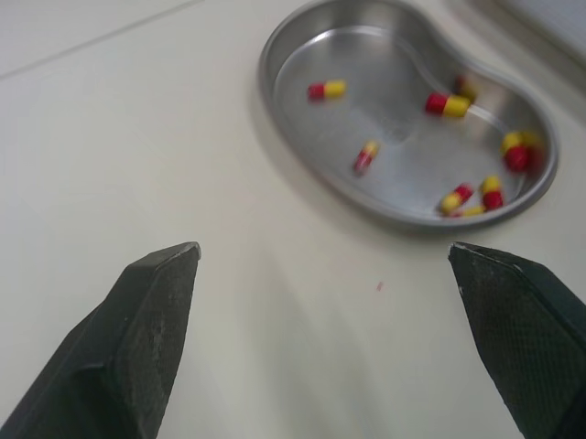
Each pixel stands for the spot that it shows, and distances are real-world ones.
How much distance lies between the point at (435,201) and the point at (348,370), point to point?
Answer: 10.0 centimeters
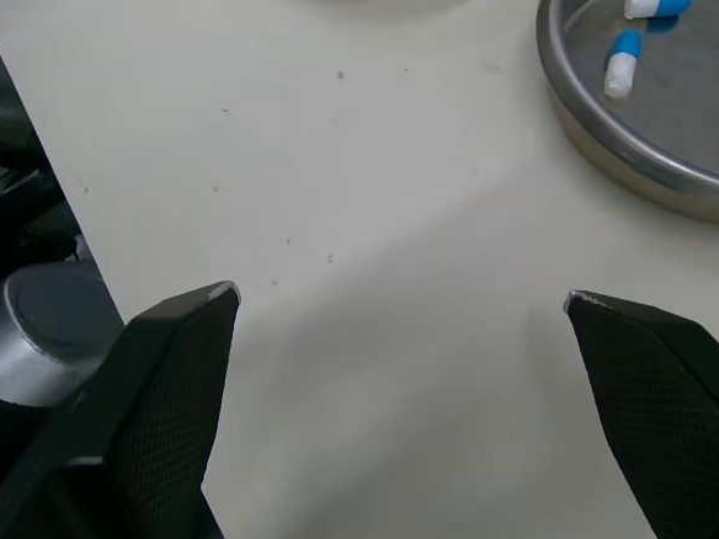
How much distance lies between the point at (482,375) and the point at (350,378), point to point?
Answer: 3.5 centimeters
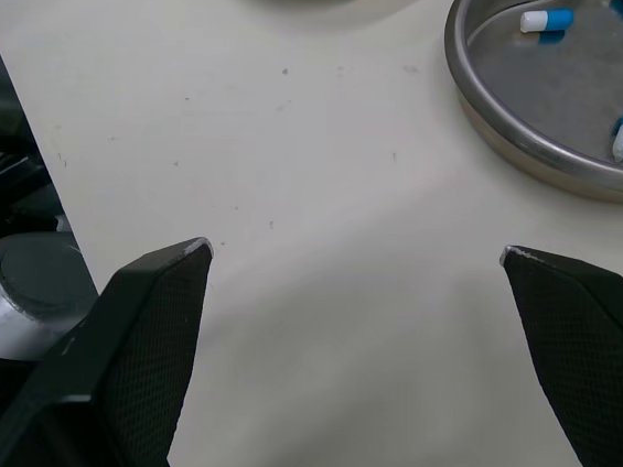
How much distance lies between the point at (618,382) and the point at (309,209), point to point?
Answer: 10.9 centimeters
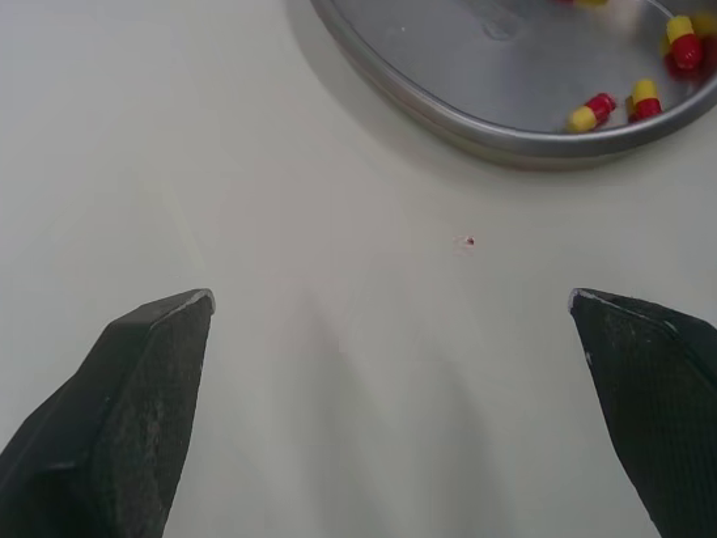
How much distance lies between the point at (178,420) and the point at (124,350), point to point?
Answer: 1.7 centimeters
